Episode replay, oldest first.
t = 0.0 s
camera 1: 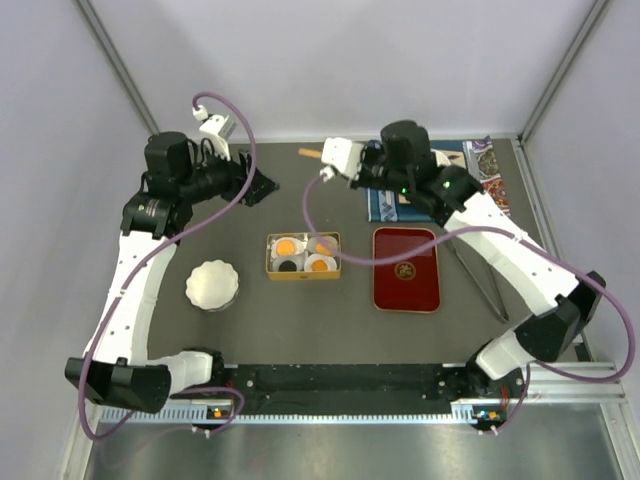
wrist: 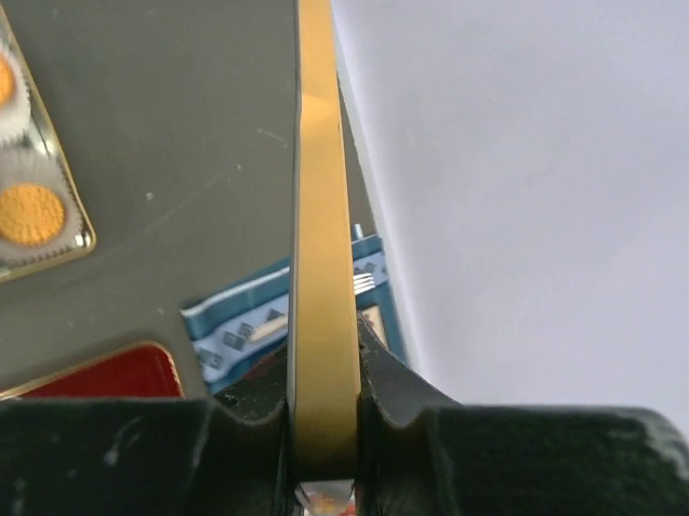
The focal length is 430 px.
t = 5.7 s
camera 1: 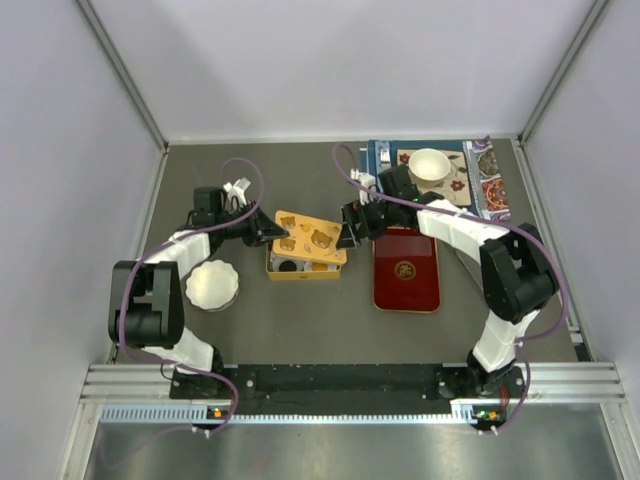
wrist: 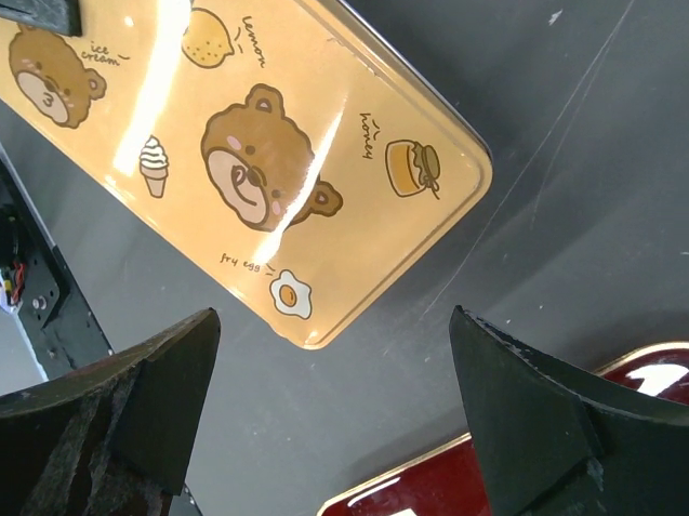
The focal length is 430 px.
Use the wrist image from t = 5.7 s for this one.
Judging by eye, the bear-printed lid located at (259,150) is 16.1 cm from the camera.
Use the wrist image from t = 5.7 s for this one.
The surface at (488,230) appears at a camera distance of 20.4 cm.
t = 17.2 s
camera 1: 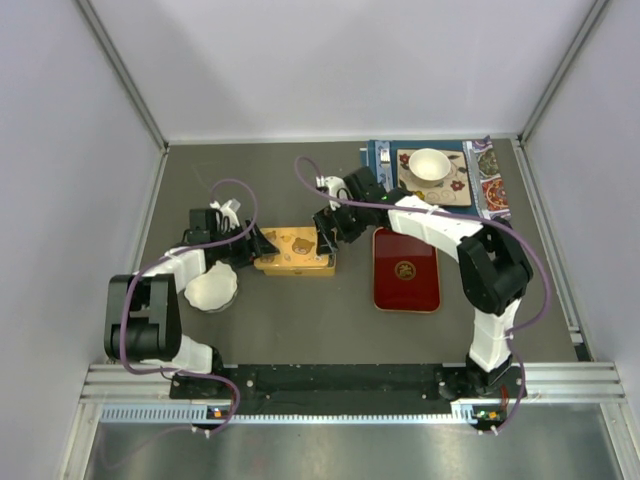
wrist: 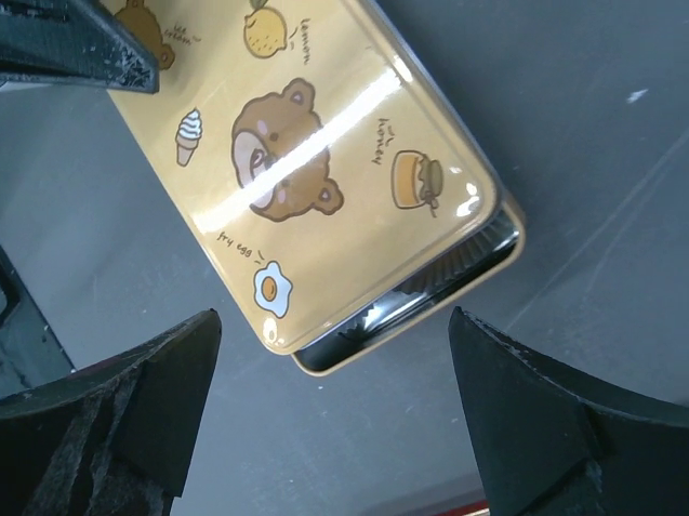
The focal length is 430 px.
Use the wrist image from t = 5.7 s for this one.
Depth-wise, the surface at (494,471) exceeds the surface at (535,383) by 2.2 cm.
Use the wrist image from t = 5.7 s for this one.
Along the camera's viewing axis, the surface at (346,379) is 25.5 cm out.
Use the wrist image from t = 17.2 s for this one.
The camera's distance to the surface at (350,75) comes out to 15.7 cm.
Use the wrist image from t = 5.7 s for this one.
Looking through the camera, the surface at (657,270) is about 17.1 cm away.
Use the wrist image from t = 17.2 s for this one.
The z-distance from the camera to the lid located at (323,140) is 16.4 cm.
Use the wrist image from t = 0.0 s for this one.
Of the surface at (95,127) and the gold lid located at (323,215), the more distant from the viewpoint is the surface at (95,127).
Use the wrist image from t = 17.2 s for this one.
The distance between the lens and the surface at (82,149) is 30.0 cm.
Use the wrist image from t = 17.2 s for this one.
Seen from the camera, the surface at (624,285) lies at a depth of 18.1 cm.
